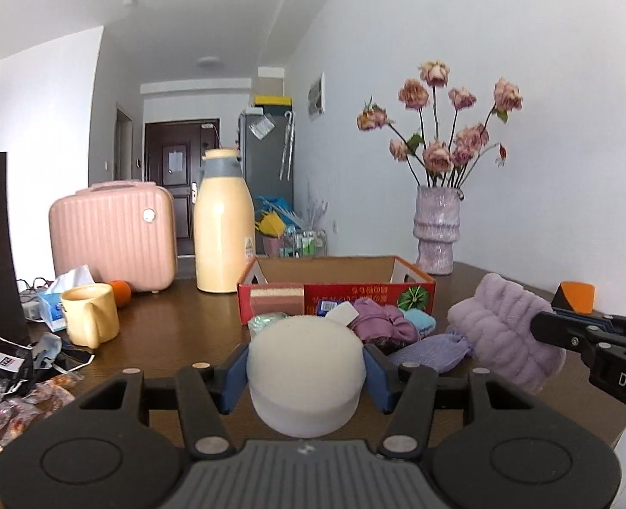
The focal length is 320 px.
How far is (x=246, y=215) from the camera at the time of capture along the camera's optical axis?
2.263ft

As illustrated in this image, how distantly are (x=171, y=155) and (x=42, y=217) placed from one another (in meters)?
2.586

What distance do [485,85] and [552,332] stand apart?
0.978 metres

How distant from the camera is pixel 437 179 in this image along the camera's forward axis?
2.647 ft

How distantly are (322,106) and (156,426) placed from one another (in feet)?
8.067

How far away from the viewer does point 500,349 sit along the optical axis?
0.646 ft

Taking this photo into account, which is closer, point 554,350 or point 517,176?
point 554,350

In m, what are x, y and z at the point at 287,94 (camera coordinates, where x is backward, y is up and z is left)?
(-3.475, 1.899, 0.298)

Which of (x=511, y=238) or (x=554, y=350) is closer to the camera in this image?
(x=554, y=350)

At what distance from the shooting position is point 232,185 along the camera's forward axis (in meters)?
0.669

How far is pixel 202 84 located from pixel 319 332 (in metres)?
5.009

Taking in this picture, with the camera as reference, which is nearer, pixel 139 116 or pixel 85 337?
pixel 85 337

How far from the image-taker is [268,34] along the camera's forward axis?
9.098 feet

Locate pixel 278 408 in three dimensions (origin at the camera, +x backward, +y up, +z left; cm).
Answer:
(-11.4, -6.0, 1.3)

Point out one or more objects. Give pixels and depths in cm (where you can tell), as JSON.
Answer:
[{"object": "round white sponge", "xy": [306, 374], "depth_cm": 11.9}, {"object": "red cardboard box", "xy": [353, 292]}, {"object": "brown counter", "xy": [172, 329], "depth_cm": 48.9}]

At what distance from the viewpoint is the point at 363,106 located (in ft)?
5.558

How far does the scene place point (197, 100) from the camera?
4.369 metres

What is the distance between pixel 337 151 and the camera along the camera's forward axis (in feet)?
7.071
